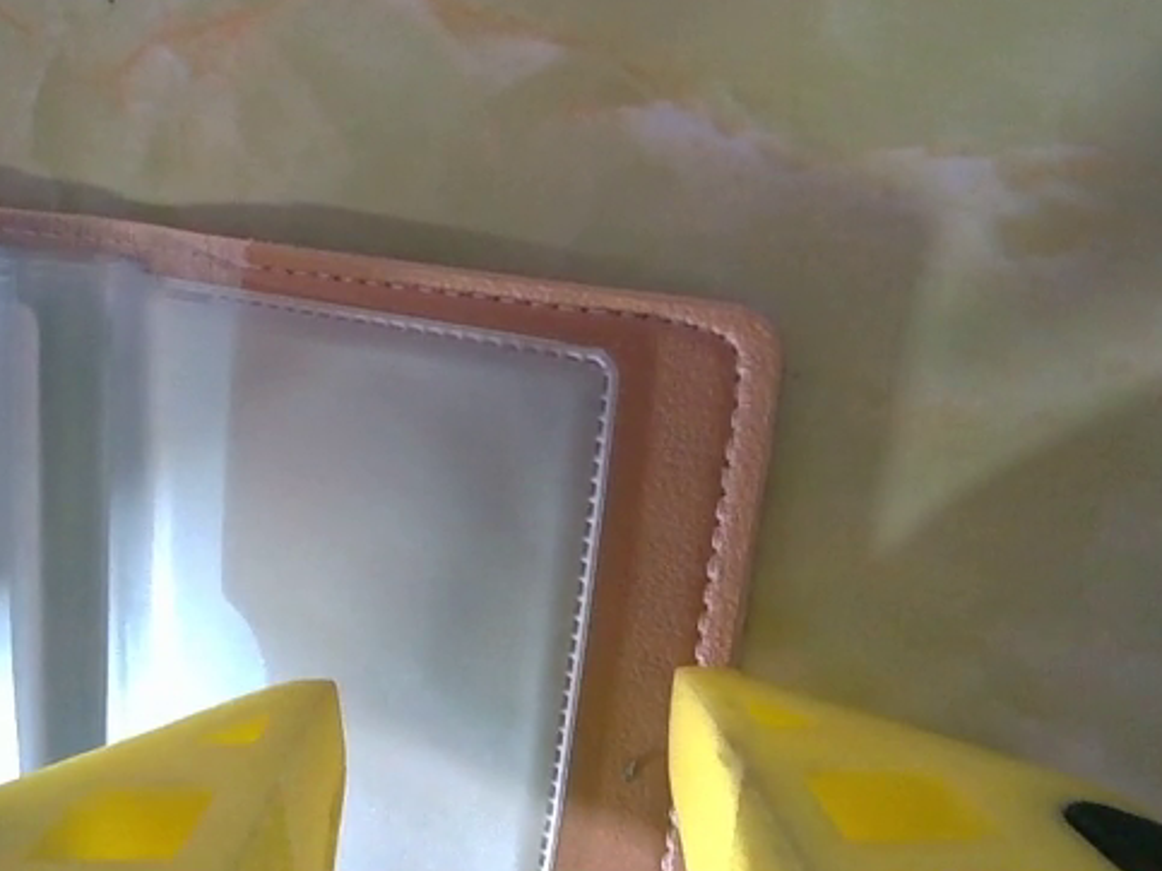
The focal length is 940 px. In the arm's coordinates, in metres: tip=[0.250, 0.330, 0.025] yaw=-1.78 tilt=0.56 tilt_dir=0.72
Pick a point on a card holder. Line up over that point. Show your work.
Card holder: at (451, 492)
Going straight down, the gripper lands at: (546, 676)
Offset right in the image: about -0.010 m
Offset up in the image: about 0.019 m
Image right, in the arm's axes = (cos(yaw), sin(yaw)) = (cos(-1.78), sin(-1.78)) = (-0.208, -0.978)
Image up, in the arm's axes = (-sin(yaw), cos(yaw)) = (0.978, -0.208)
Move = offset right * image right + offset up * image up = -0.010 * (-0.208, -0.978) + 0.019 * (0.978, -0.208) = (0.021, 0.006) m
New position = tip + move = (0.250, 0.330) + (0.021, 0.006) = (0.271, 0.336) m
Distance to move = sqrt(0.021^2 + 0.006^2) = 0.022 m
Already lined up (within 0.02 m)? 0.022 >= 0.02, so no
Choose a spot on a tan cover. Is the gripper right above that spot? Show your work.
Tan cover: at (698, 362)
Going straight down, the gripper lands at: (546, 676)
Offset right in the image: about 0.016 m
Offset up in the image: about 0.035 m
Image right, in the arm's axes = (cos(yaw), sin(yaw)) = (cos(-1.78), sin(-1.78)) = (-0.208, -0.978)
Image up, in the arm's axes = (-sin(yaw), cos(yaw)) = (0.978, -0.208)
Move = offset right * image right + offset up * image up = 0.016 * (-0.208, -0.978) + 0.035 * (0.978, -0.208) = (0.031, -0.023) m
New position = tip + move = (0.250, 0.330) + (0.031, -0.023) = (0.281, 0.307) m
Distance to move = sqrt(0.031^2 + (-0.023)^2) = 0.039 m
Lined up (within 0.02 m)? 0.039 >= 0.02, so no
